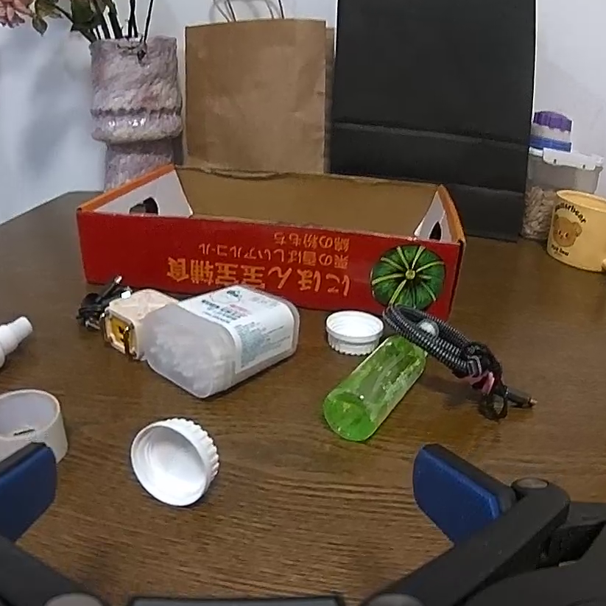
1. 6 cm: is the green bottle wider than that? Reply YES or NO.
NO
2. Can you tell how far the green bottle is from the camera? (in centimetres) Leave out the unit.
29
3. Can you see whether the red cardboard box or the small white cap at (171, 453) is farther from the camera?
red cardboard box
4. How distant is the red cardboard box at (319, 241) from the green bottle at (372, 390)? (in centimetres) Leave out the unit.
16
